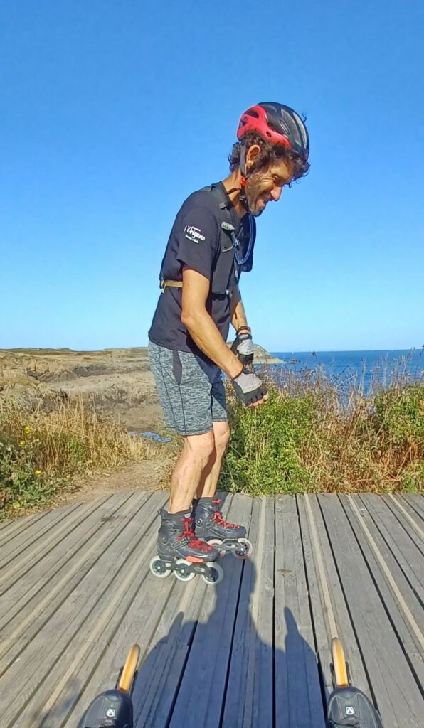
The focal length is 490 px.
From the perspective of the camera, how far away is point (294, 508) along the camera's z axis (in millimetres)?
3598

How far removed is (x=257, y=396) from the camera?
2387 millimetres

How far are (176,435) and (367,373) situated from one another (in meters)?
2.26

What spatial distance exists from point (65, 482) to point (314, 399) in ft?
8.29

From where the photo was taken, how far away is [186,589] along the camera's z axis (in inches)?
96.2

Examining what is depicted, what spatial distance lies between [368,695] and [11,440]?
11.8 ft

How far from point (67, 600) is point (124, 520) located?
1.10 m

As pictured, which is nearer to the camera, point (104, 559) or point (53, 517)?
point (104, 559)

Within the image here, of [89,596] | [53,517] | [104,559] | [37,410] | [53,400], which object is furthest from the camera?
[53,400]

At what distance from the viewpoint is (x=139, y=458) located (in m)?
5.62

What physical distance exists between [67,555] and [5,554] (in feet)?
1.31

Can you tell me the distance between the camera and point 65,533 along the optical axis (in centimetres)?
325

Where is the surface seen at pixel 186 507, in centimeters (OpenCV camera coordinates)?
(-13, 75, 252)

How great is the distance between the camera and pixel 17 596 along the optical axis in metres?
2.42

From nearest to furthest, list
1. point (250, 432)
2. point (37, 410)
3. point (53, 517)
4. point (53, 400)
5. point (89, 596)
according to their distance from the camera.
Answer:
point (89, 596), point (53, 517), point (250, 432), point (37, 410), point (53, 400)

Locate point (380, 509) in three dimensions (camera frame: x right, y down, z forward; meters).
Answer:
(1.22, 1.06, 3.53)

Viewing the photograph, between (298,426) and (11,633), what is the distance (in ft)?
10.1

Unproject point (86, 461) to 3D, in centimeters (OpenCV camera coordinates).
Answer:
(-133, 103, 514)

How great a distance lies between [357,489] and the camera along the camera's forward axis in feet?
13.7

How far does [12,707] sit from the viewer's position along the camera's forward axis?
65.8 inches

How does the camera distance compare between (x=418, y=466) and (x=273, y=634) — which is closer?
(x=273, y=634)

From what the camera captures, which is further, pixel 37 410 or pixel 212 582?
pixel 37 410

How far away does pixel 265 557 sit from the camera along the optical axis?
2.78 metres
